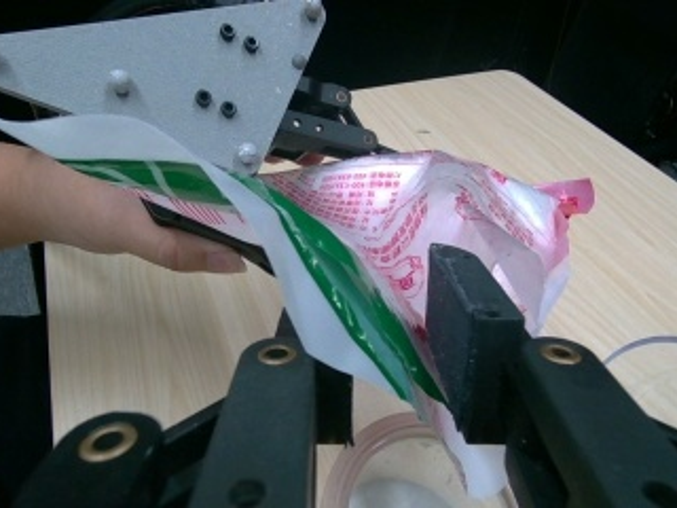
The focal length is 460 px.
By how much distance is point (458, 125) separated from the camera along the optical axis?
52.8 centimetres

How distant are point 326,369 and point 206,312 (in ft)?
0.886

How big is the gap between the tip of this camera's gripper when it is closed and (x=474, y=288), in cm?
3.3

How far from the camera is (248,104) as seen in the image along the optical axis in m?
0.131

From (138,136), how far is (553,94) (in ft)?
5.424

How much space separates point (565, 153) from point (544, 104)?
11.1cm

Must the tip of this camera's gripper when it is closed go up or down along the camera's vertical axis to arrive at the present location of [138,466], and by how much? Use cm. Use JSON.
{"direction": "down", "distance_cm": 1.8}

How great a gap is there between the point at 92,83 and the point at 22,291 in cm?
122.9

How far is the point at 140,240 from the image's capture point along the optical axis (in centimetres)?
19.7

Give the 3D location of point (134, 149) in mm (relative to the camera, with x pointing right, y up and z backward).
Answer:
(-39, 20, -89)

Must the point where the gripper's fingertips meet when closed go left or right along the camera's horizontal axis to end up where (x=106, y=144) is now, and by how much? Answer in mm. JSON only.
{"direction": "left", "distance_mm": 56}

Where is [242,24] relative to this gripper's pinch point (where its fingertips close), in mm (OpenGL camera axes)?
(-38, 69, -14)

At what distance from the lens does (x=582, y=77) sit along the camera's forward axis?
4.589ft

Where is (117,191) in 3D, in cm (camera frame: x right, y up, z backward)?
(-9.5, 2.7, -19.9)

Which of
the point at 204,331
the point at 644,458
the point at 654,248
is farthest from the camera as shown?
the point at 654,248

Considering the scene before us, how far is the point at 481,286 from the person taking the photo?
3.21 inches

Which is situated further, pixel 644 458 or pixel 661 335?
pixel 661 335

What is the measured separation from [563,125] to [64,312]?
1.805 ft

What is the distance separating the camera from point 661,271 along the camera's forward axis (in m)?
0.385

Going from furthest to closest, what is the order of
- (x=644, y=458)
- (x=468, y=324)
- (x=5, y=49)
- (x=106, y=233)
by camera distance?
(x=106, y=233)
(x=5, y=49)
(x=468, y=324)
(x=644, y=458)

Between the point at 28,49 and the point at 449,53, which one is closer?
the point at 28,49

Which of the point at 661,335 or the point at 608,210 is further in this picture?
the point at 608,210

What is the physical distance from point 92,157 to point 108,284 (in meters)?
0.277

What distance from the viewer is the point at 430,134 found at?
1.680 ft

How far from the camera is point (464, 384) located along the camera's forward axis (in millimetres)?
77

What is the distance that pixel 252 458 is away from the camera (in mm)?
52

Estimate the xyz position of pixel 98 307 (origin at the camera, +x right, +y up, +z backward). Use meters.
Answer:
(-0.167, -0.037, -0.323)
